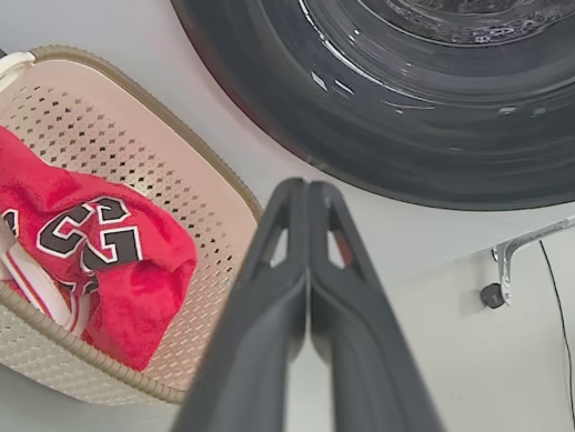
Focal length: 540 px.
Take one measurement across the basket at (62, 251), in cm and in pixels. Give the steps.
Real size: about 24.2 cm
Edges: (6, 364), (143, 90)
Size in pixels = sqrt((143 - 6)^2 + (364 - 90)^2) = 306 px
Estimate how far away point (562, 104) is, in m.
0.426
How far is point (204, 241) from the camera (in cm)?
56.4
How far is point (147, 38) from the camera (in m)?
0.483
